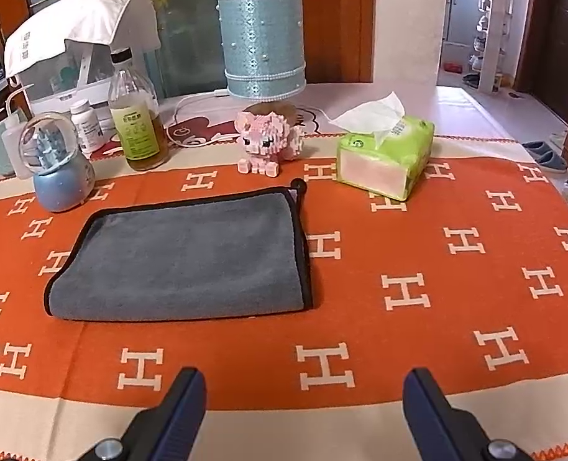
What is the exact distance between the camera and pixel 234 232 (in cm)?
43.8

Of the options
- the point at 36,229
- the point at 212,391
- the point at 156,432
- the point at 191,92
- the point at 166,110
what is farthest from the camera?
the point at 191,92

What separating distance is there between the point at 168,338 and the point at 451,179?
1.405 ft

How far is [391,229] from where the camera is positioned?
0.44 m

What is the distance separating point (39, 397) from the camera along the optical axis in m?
0.30

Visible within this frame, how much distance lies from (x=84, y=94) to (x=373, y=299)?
26.02 inches

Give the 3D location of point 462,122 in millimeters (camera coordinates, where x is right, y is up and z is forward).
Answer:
(330, 212, 643)

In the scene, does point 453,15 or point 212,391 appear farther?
point 453,15

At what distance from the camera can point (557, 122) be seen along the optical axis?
2.25 metres

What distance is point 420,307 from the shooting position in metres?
0.35

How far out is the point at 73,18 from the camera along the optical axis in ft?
1.79

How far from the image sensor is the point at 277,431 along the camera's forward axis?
0.28m

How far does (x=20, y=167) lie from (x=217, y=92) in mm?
442

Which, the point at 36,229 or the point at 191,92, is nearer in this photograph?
the point at 36,229

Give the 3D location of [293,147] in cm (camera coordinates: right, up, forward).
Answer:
(1.2, 11.8, 53.3)

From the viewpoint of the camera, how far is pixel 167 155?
598 mm

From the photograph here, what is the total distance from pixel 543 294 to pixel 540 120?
2649 millimetres

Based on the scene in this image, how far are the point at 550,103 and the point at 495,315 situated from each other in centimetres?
307.2

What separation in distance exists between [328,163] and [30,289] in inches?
17.77

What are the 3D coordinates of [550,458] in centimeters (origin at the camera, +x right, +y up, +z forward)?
(22.7, -18.7, 21.9)

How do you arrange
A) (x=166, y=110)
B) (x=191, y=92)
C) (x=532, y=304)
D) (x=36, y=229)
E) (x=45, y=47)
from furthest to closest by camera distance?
(x=191, y=92) → (x=166, y=110) → (x=45, y=47) → (x=36, y=229) → (x=532, y=304)

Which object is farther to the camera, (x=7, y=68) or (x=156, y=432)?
(x=7, y=68)

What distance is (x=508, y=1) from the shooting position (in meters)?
2.16
